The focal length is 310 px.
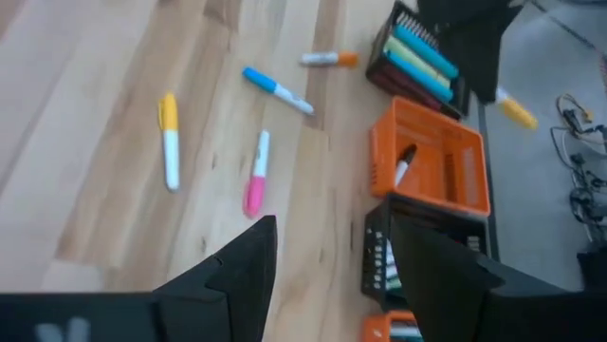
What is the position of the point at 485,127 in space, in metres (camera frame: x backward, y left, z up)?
(-2.014, -1.190, 0.295)

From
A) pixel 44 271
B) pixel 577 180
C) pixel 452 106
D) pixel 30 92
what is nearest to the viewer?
pixel 44 271

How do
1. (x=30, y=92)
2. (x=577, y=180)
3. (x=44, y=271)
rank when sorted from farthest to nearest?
(x=577, y=180) → (x=30, y=92) → (x=44, y=271)

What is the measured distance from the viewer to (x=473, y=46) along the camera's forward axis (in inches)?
9.12

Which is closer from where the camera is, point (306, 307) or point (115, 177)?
point (115, 177)

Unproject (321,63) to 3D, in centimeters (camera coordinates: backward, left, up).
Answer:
(-38.2, -2.2, 13.5)

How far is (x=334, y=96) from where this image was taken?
0.380 meters

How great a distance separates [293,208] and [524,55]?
3049 mm

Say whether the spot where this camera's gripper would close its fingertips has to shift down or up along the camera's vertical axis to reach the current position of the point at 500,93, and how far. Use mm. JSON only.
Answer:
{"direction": "up", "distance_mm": 84}

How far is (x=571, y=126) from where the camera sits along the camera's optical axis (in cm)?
256.8

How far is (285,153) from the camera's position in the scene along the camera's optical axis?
0.329 metres

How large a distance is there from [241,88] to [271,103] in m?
0.035

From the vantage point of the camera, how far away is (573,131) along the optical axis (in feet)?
8.387

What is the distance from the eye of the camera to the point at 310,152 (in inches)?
13.50

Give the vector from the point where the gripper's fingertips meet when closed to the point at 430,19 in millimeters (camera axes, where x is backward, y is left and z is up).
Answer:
(-115, -82, 130)

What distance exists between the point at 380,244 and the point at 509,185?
2.074 metres

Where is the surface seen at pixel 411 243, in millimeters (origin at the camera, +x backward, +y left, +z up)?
(-89, -31, -20)

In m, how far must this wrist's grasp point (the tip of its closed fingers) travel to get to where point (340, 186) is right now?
0.242

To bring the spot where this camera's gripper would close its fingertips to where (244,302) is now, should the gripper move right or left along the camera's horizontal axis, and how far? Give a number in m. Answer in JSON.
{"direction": "left", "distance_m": 0.024}

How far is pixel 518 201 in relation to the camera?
6.428 ft

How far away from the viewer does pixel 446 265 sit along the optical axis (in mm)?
71

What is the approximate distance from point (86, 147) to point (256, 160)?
14.2 centimetres

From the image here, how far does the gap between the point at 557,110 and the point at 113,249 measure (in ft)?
10.742

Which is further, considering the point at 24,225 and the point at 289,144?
the point at 289,144

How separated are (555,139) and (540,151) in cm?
29.7

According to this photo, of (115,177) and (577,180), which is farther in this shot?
(577,180)

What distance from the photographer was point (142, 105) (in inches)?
10.84
